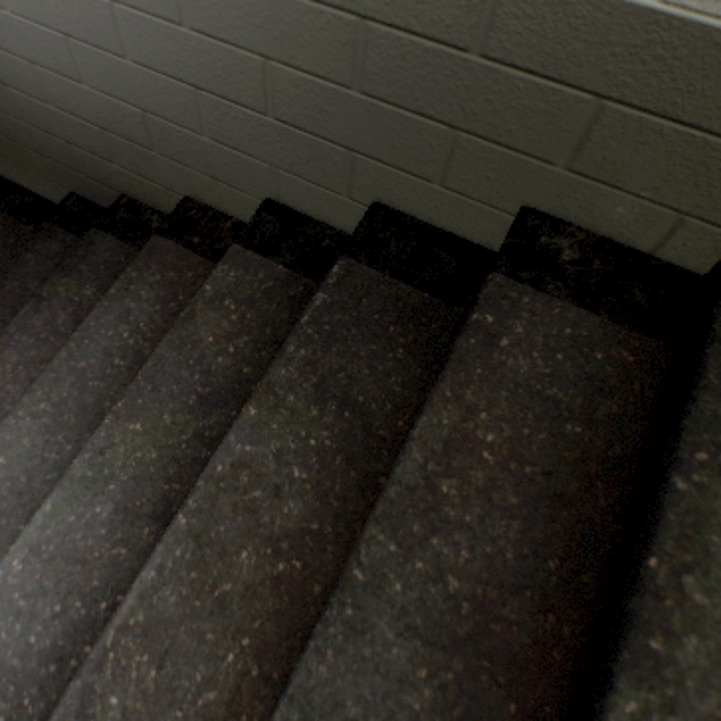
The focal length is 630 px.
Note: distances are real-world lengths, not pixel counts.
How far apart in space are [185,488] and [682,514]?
89 cm

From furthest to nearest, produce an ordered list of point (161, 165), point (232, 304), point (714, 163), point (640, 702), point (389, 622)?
1. point (161, 165)
2. point (232, 304)
3. point (714, 163)
4. point (389, 622)
5. point (640, 702)

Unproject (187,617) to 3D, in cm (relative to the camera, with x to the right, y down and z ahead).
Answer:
(-30, 42, 108)

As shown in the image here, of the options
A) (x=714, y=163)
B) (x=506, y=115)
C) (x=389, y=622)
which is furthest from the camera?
(x=506, y=115)

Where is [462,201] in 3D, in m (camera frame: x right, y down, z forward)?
(0.20, -0.34, 1.33)

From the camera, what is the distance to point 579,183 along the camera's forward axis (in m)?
1.16

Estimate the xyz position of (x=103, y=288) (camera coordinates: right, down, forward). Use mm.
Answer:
(-807, -228, 1878)

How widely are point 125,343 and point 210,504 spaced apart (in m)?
0.66

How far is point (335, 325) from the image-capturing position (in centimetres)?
132

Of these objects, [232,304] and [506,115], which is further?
[232,304]

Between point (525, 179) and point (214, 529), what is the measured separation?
2.79 feet

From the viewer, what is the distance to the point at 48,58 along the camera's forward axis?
5.05 feet

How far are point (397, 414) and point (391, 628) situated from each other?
0.41 meters

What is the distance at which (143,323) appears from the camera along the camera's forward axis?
1.65 meters

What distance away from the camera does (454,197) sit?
133 centimetres

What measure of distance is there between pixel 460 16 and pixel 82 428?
1.25 m

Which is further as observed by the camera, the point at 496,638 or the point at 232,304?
the point at 232,304

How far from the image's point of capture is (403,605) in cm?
96

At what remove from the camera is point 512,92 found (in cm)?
104

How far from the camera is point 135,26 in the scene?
1285 mm

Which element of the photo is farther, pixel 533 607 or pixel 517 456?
pixel 517 456

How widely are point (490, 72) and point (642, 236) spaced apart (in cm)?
42

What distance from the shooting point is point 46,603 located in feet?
4.02
